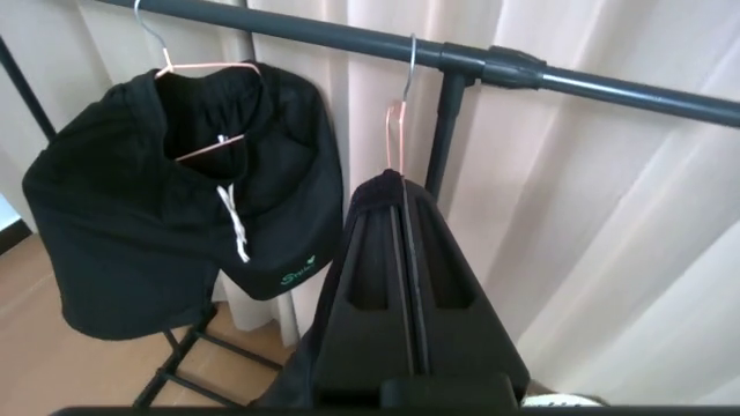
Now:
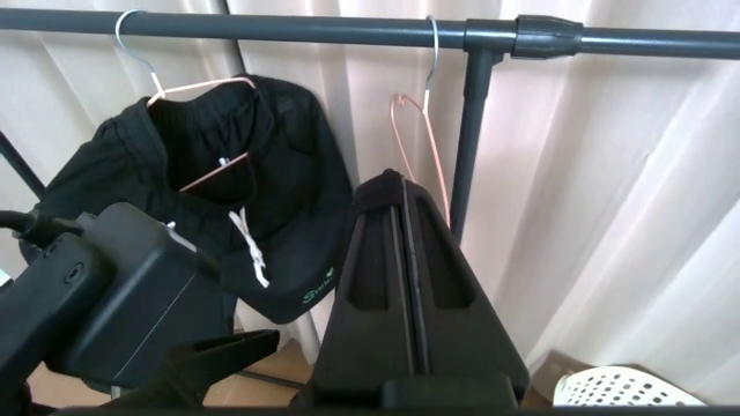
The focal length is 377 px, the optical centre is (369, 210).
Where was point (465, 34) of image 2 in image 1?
[440, 55]
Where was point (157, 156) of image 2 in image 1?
[158, 125]
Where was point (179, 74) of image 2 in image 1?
[197, 51]
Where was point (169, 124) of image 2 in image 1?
[176, 96]
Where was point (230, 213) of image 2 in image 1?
[218, 187]
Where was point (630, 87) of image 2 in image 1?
[613, 127]
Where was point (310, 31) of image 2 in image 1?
[305, 33]
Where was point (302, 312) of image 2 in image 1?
[280, 292]
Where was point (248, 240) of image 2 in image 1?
[232, 216]
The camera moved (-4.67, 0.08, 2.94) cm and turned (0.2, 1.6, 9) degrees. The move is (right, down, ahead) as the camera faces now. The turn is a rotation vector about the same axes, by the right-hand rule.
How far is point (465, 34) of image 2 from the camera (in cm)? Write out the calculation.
In image 1: (440, 55)
Lens distortion: small
Without the rotation = (440, 55) rotated by (-0.2, -1.6, -9) degrees = (404, 49)
Shift in x = 404 - 465 = -61 px
Pixels from centre = 404 - 369 = 35 px
Depth = (focal length · move right - pixels from centre · move ahead) / shift = (377 · (-4.67) - 35 · 2.94) / (-61) = (-1760.59 - 102.9) / (-61) = -1863.49 / (-61) = 30.5 cm
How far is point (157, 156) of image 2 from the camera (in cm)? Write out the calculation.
In image 1: (158, 125)
Lens distortion: small
Without the rotation = (158, 125) rotated by (-0.2, -1.6, -9) degrees = (133, 160)
Shift in x = 133 - 157 = -24 px
Pixels from centre = 133 - 369 = -236 px
Depth = (focal length · move right - pixels from centre · move ahead) / shift = (377 · (-4.67) - (-236) · 2.94) / (-24) = (-1760.59 - (-693.84)) / (-24) = -1066.75 / (-24) = 44.4 cm
